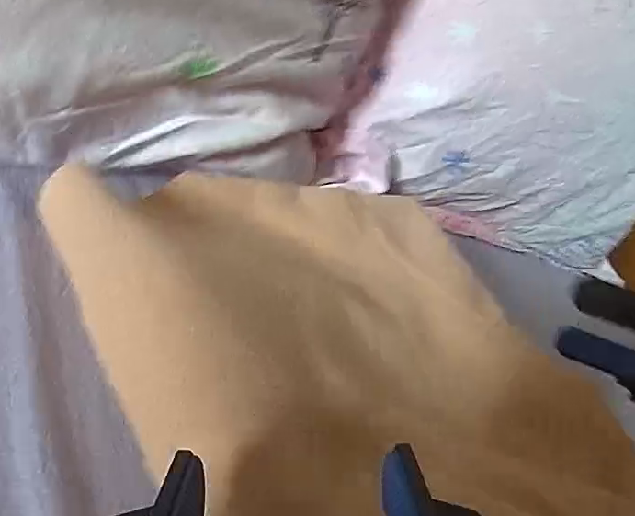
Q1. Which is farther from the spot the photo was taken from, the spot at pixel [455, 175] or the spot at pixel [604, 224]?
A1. The spot at pixel [604, 224] is farther.

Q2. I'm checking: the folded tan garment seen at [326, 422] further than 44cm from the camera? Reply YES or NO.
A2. NO

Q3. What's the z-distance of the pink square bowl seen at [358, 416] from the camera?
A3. I'd need a view that shows the pink square bowl, and this one doesn't.

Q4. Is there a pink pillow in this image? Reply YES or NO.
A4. YES

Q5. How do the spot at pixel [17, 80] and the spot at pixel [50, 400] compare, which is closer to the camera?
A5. The spot at pixel [50, 400] is closer to the camera.

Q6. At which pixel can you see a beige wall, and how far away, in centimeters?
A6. I can't tell, because I don't see any beige wall.

